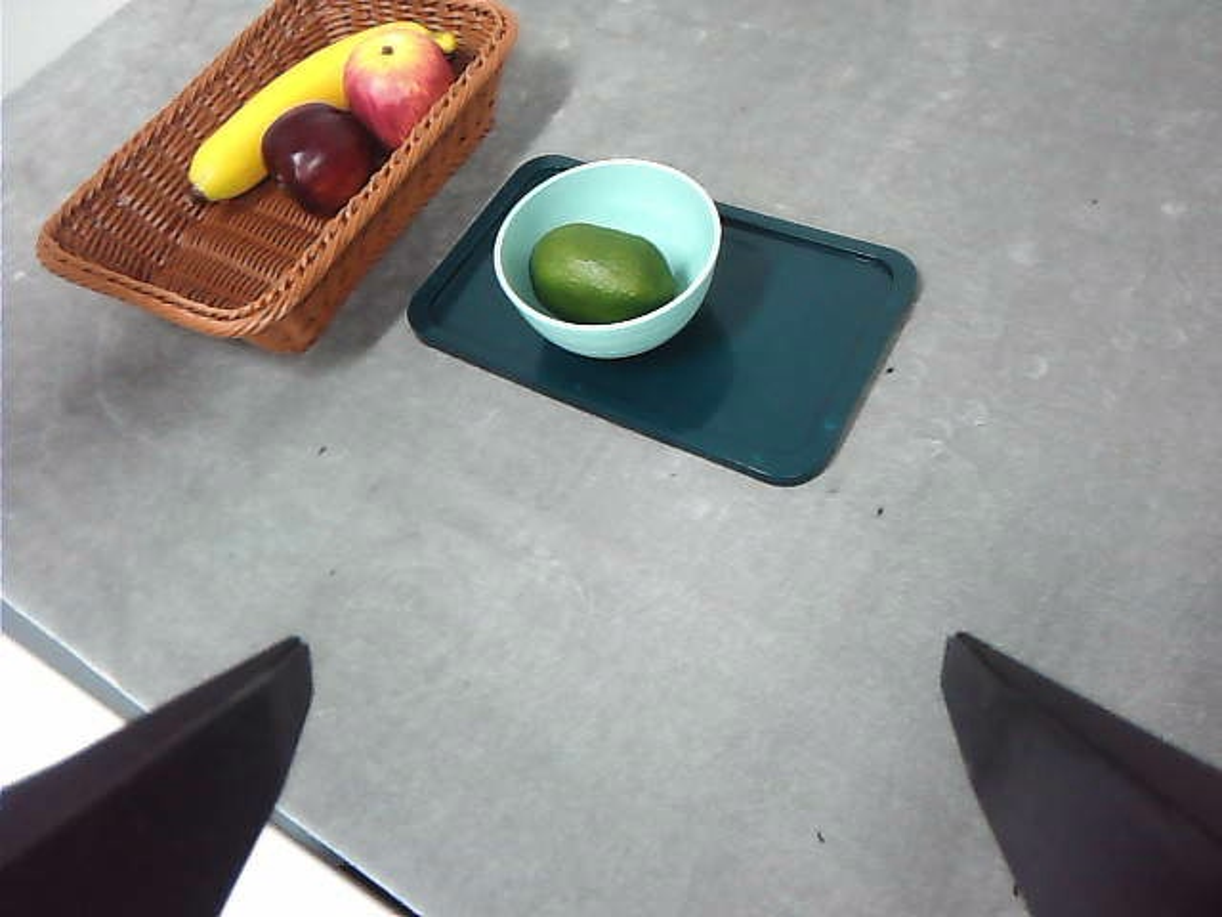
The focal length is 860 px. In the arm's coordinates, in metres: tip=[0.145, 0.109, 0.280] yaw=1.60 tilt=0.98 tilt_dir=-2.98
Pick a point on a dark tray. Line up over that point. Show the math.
Dark tray: pixel (757, 390)
Going straight down, the gripper lands at: (754, 903)
Offset right in the picture ~ 0.022 m
Offset up in the picture ~ 0.239 m
Picture right, in the arm's axes = (cos(yaw), sin(yaw)) = (cos(1.60), sin(1.60)) = (-0.029, 1.000)
Picture up, in the arm's axes = (-sin(yaw), cos(yaw)) = (-1.000, -0.029)
Move = offset right * picture right + offset up * picture up = 0.022 * (-0.029, 1.000) + 0.239 * (-1.000, -0.029) = (-0.240, 0.015) m
Goal = tip + move = (0.145, 0.109) + (-0.240, 0.015) = (-0.095, 0.124) m
Distance to move = sqrt((-0.240)**2 + 0.015**2) = 0.240 m
Lined up before moving (within 0.02 m)? 0.240 >= 0.02, so no
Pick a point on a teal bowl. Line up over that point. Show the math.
Teal bowl: pixel (631, 195)
Going straight down, the gripper lands at: (754, 903)
Offset right in the picture ~ -0.037 m
Offset up in the picture ~ 0.348 m
Picture right, in the arm's axes = (cos(yaw), sin(yaw)) = (cos(1.60), sin(1.60)) = (-0.029, 1.000)
Picture up, in the arm's axes = (-sin(yaw), cos(yaw)) = (-1.000, -0.029)
Move = offset right * picture right + offset up * picture up = -0.037 * (-0.029, 1.000) + 0.348 * (-1.000, -0.029) = (-0.347, -0.047) m
Goal = tip + move = (0.145, 0.109) + (-0.347, -0.047) = (-0.202, 0.062) m
Distance to move = sqrt((-0.347)**2 + (-0.047)**2) = 0.350 m
Lined up before moving (within 0.02 m)? 0.350 >= 0.02, so no
